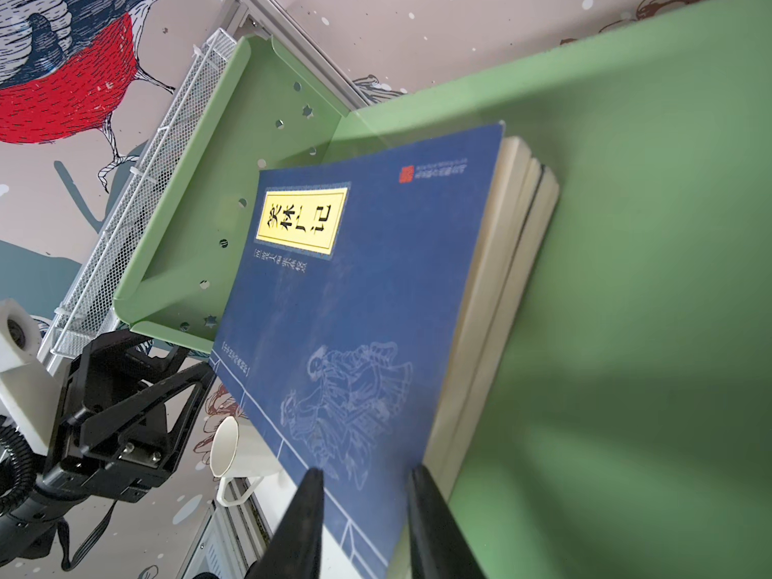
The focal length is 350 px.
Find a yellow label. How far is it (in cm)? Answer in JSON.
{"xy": [300, 215], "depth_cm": 18.8}
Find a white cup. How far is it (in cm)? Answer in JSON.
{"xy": [242, 456], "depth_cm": 53.2}
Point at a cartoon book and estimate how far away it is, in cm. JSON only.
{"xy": [395, 241], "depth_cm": 12.3}
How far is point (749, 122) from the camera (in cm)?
9.0
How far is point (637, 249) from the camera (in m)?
0.098
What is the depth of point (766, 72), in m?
0.091
